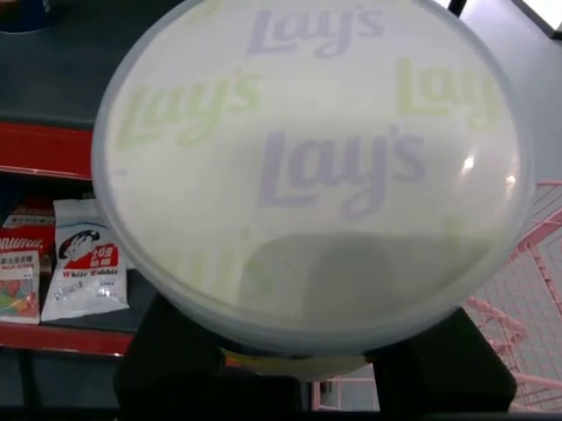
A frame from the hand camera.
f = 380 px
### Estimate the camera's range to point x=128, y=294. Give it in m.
0.646 m.

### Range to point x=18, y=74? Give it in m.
0.333 m.

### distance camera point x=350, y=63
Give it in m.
0.077 m.

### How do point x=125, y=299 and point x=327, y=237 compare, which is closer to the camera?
Point x=327, y=237.

